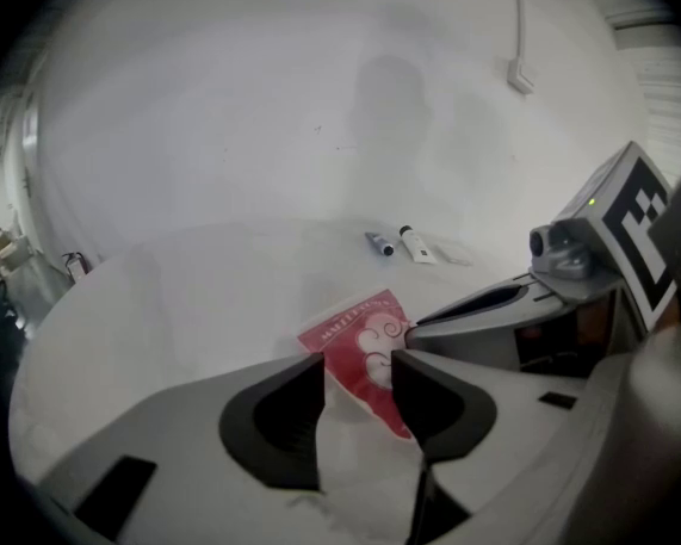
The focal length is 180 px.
Prompt: How far is the spot at pixel x=474, y=205 located from the spot at pixel x=291, y=196?
[a] 505 mm [b] 244 mm
Response: [a]

Prompt: Camera distance of the spot at pixel x=267, y=277?
[a] 368 mm [b] 197 mm
Response: [b]

Prompt: Less than 180 mm from the camera: is that where the spot at pixel x=434, y=200 is?
[a] No [b] Yes
Response: [a]

Prompt: Determine whether the spot at pixel x=230, y=265 is positioned at a distance of less than 90 mm from the camera.
[a] No [b] Yes
Response: [a]

Prompt: Is it more than 200 mm from the camera to the spot at pixel x=245, y=161?
[a] Yes [b] No
Response: [a]

Prompt: Please give distance of the spot at pixel x=230, y=265 from the spot at pixel x=245, y=161.
[a] 155 mm [b] 73 mm [c] 331 mm
Response: [c]

Prompt: distance the spot at pixel x=267, y=162 and the spot at pixel x=434, y=200
[a] 236 mm [b] 437 mm
Response: [b]

Prompt: please estimate depth for the spot at pixel x=291, y=196
[a] 416 mm [b] 840 mm
Response: [a]

